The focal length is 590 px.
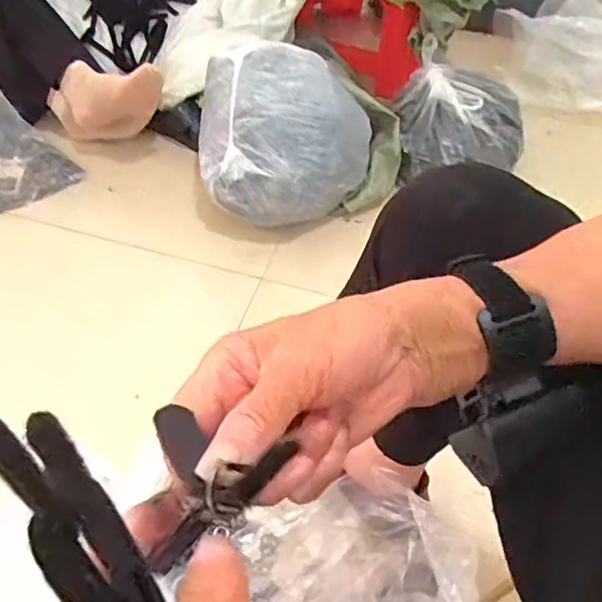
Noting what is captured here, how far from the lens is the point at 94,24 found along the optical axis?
4.156 ft

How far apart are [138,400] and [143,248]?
29.1cm

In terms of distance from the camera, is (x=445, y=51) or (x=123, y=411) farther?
(x=445, y=51)

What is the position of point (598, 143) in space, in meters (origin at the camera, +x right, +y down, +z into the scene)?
(0.601, -0.317, 1.196)

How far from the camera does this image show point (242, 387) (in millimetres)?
251

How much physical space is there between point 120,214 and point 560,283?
872mm

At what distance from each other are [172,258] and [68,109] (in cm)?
42.8

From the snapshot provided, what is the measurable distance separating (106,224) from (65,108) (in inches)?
11.77

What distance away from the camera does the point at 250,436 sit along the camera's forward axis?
8.70 inches

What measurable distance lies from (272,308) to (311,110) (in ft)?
1.064

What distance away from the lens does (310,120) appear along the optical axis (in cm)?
93.8

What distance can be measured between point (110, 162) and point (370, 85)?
0.593m

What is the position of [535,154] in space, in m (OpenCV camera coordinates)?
(0.490, -0.308, 1.239)

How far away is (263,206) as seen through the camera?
939 millimetres

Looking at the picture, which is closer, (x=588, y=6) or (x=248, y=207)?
(x=248, y=207)

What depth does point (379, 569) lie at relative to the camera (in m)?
0.597

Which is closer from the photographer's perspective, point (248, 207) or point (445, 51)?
point (248, 207)

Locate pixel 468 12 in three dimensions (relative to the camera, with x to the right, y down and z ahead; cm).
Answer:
(31.3, -54.0, 110.9)

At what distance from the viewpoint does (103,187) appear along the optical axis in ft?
3.499

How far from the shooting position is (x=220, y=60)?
3.360 feet

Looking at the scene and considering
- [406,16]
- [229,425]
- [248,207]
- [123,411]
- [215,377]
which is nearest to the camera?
[229,425]

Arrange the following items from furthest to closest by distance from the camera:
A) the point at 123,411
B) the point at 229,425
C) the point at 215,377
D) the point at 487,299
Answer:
the point at 123,411 → the point at 487,299 → the point at 215,377 → the point at 229,425

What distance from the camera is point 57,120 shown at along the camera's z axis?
1205mm
